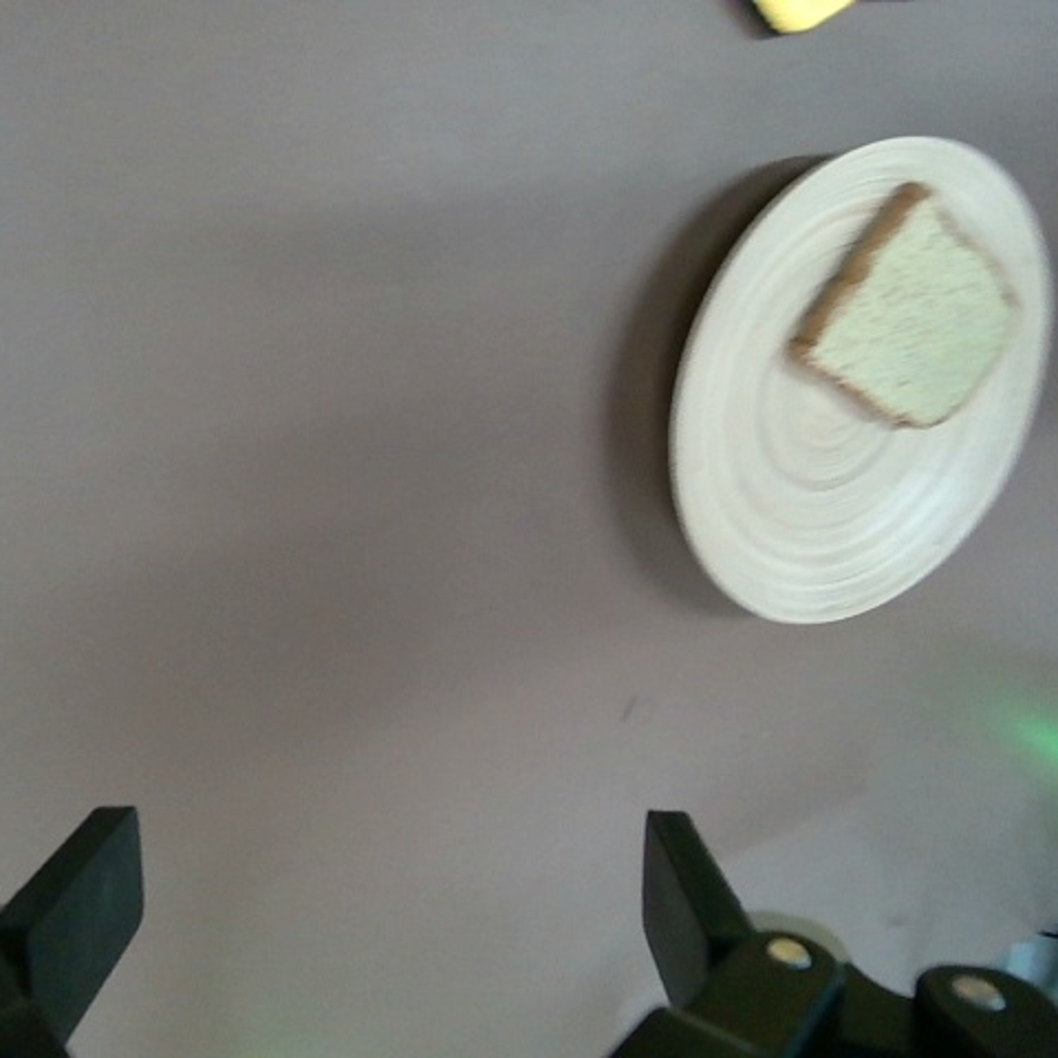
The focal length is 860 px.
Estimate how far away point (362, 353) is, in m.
0.43
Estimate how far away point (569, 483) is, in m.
0.51
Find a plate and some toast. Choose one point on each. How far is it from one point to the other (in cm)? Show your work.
Plate: at (794, 497), depth ≈ 56.2 cm
Toast: at (909, 311), depth ≈ 51.9 cm
Difference across the image ≈ 12.3 cm
Depth difference = 56.2 − 51.9 = 4.3 cm
Total distance = √(difference across the image² + depth difference²) = √(12.3² + 4.3²) = 13.0 cm
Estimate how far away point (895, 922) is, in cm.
82.0
